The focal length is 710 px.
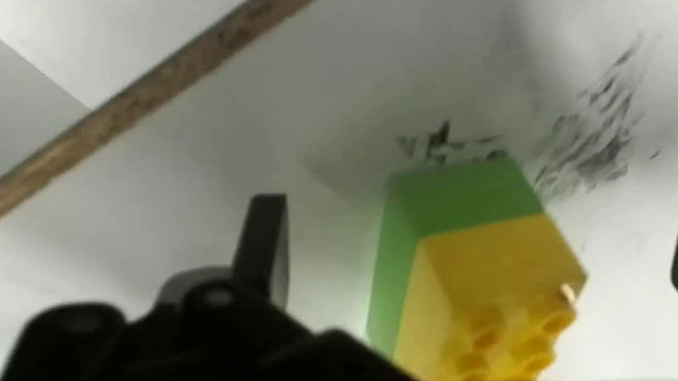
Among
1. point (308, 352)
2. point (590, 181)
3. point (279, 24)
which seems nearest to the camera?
point (308, 352)

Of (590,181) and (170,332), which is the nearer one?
(170,332)

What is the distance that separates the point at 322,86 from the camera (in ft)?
0.51

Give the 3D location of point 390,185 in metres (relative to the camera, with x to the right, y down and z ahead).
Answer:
(0.013, -0.001, 0.182)

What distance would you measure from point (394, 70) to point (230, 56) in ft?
0.12

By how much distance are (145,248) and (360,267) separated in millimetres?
61

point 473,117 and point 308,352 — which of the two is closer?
point 308,352

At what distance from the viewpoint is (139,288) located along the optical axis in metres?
0.19

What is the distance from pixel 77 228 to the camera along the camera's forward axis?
0.17 meters

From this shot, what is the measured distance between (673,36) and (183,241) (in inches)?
5.11

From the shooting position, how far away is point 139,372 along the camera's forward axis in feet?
0.34

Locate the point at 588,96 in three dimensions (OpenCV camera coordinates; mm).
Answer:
(63, -24, 177)

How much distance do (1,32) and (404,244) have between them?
14.04 inches

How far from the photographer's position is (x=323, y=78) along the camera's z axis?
155mm

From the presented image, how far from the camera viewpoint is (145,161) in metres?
0.16

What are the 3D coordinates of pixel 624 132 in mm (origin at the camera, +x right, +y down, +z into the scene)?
(77, -16, 190)

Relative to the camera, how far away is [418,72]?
0.16 m

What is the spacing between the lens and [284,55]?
5.87 inches

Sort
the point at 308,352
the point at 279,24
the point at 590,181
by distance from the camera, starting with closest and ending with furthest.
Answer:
the point at 308,352 → the point at 279,24 → the point at 590,181

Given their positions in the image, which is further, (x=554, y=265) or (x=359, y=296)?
(x=359, y=296)

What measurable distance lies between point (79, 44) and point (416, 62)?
0.35 meters

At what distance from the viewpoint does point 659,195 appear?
21.4cm

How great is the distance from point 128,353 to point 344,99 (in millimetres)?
78
